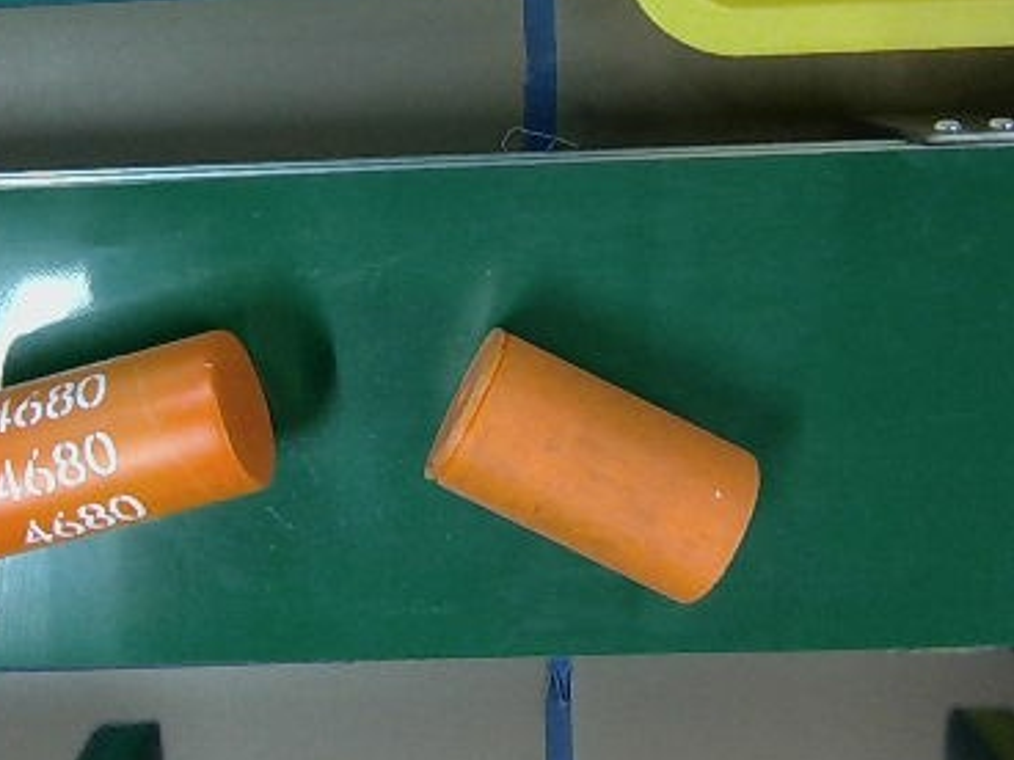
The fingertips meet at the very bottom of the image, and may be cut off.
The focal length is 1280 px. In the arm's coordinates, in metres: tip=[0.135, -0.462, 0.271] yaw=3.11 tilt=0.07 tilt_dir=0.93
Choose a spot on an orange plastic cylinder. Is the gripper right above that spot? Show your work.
Orange plastic cylinder: pixel (560, 450)
Spot straight below the gripper: (525, 388)
Offset right in the picture ~ 0.010 m
Offset up in the picture ~ -0.017 m
Picture right, in the arm's axes = (cos(yaw), sin(yaw)) = (cos(3.11), sin(3.11)) = (-1.000, 0.032)
Picture up, in the arm's axes = (-sin(yaw), cos(yaw)) = (-0.032, -1.000)
Move = offset right * picture right + offset up * picture up = 0.010 * (-1.000, 0.032) + (-0.017) * (-0.032, -1.000) = (-0.009, 0.017) m
Goal = tip + move = (0.135, -0.462) + (-0.009, 0.017) = (0.126, -0.445) m
Length of the move = sqrt((-0.009)**2 + 0.017**2) = 0.019 m
Lined up (within 0.02 m)? 0.019 < 0.02, so yes
